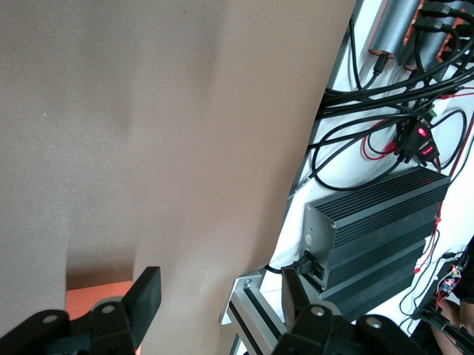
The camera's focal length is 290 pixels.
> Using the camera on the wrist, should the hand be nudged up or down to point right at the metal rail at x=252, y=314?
Down
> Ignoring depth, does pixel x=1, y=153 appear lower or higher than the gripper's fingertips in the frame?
Higher
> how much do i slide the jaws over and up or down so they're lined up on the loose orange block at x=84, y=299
Left: 13.6 cm; down: 5.8 cm
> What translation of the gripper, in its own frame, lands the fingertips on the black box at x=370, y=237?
Right: 19.7 cm; down: 4.0 cm; forward: 24.1 cm
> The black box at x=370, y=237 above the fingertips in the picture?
Yes
